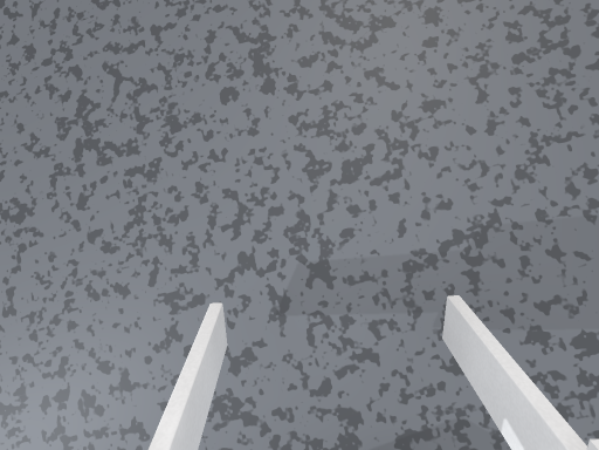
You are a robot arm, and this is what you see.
* **wrist-cam vertical offset from the gripper axis to pixel (300, 34):** Up by 8.9 cm
* **required lateral move for pixel (136, 33):** Left
* **left or right from the gripper to pixel (300, 34):** Left
* **fingers to pixel (300, 34) forward along the gripper's axis:** 6.1 cm
